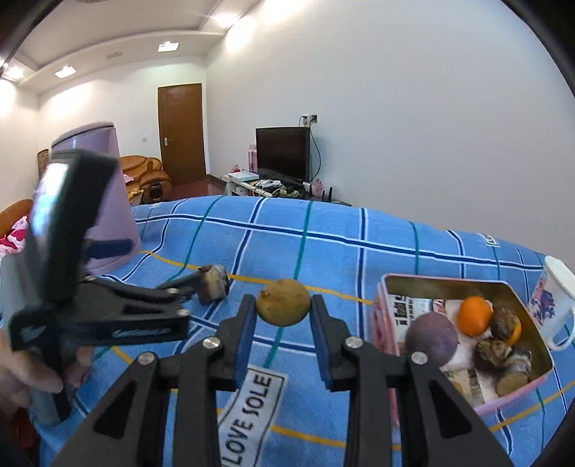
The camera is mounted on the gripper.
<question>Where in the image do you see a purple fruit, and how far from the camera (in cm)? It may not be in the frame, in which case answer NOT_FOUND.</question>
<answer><431, 340>, 13.0 centimeters</answer>
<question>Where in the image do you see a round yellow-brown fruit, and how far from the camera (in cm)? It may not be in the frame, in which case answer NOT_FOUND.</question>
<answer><284, 302>, 10.7 centimeters</answer>
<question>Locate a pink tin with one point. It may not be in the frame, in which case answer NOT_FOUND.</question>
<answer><446, 282></answer>
